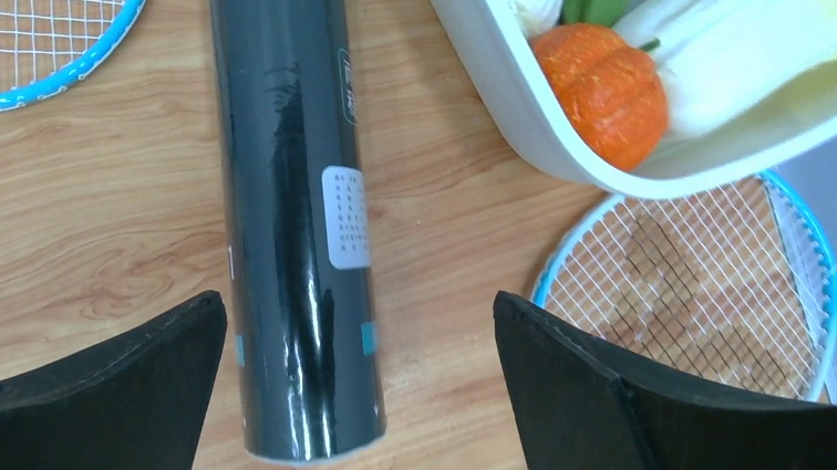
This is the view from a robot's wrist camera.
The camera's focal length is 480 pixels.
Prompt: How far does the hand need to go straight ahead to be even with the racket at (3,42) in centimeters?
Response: 14.4 cm

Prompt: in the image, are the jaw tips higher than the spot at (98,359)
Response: yes

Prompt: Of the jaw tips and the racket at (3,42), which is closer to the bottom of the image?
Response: the jaw tips

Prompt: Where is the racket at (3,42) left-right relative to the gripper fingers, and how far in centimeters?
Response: 17.2 cm to the left

